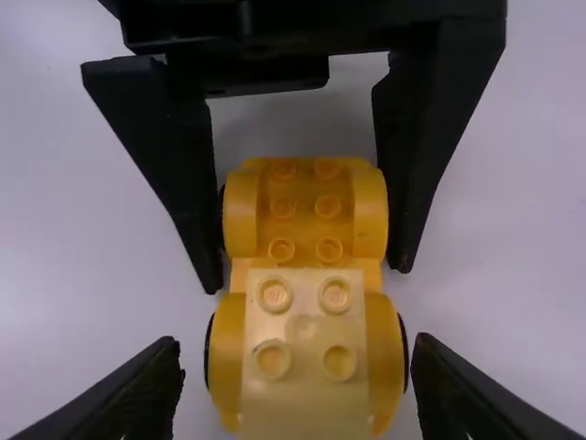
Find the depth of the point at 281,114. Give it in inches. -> Close to 6.8 in.
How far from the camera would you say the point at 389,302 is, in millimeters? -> Roughly 110 mm from the viewpoint.
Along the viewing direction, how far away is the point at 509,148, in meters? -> Roughly 0.160 m.
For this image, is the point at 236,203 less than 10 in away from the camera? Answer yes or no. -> Yes
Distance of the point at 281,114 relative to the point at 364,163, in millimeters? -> My estimate is 62 mm.
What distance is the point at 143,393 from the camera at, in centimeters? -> 7.3 cm, roughly.
